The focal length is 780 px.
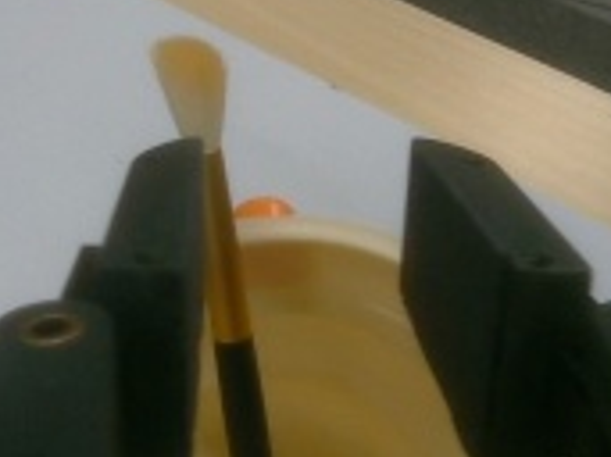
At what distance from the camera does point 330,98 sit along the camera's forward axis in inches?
12.41

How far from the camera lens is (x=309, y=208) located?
11.07 inches

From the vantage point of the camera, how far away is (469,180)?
0.10 metres

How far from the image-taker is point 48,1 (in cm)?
33.3

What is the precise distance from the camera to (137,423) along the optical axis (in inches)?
3.02

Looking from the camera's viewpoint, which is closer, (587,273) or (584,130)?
(587,273)

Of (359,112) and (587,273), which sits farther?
(359,112)

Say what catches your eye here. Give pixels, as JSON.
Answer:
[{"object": "brush", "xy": [212, 205]}]

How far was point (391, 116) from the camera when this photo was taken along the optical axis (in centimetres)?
31.3

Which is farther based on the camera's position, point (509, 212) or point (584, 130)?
point (584, 130)

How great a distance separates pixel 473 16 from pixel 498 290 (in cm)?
147.2

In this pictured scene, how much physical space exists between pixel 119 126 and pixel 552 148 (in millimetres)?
183

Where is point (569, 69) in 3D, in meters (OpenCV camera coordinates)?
(0.467, -0.285, 1.404)

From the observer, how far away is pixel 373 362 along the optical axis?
170 mm

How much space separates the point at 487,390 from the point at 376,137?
9.05 inches

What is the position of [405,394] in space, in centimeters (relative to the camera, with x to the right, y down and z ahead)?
(2.1, 3.5, 17.2)

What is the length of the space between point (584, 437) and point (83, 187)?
227 millimetres

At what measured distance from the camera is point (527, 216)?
88 mm
